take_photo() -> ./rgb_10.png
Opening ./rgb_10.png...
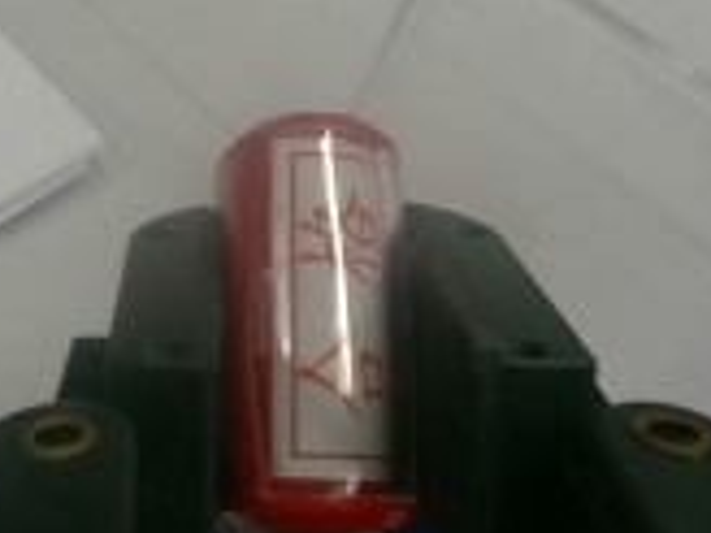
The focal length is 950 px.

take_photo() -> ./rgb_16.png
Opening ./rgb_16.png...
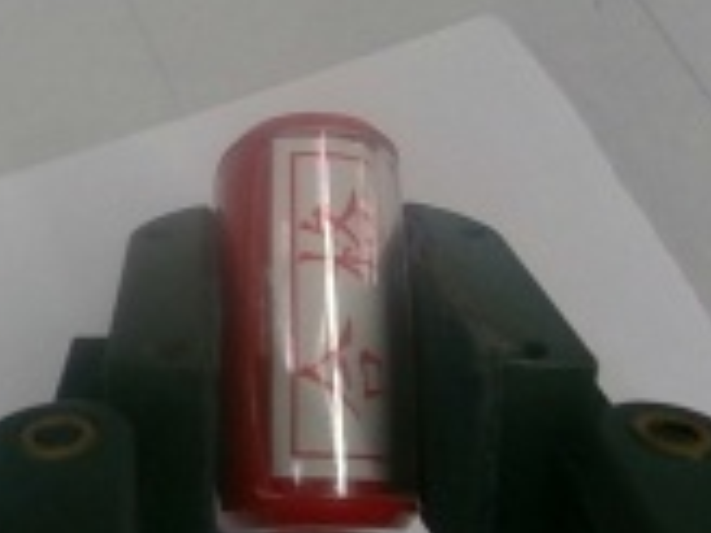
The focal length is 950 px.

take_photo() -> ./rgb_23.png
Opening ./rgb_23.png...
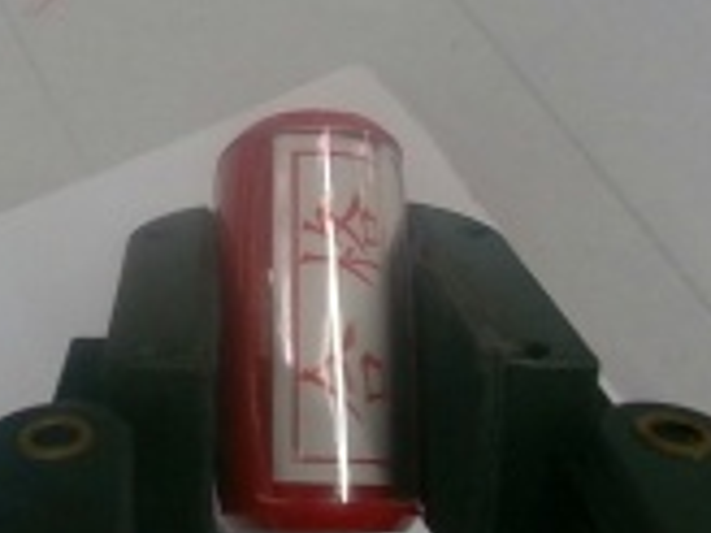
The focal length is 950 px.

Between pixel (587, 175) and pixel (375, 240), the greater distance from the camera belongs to pixel (587, 175).
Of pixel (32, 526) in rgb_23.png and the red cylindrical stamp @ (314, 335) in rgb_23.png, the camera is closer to pixel (32, 526) in rgb_23.png.
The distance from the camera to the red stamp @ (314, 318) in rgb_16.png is 9 centimetres.
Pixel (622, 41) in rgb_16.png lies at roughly 18 centimetres from the camera.
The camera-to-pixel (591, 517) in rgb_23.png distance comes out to 7 centimetres.
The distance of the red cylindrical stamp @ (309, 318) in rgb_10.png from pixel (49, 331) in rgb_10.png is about 13 centimetres.
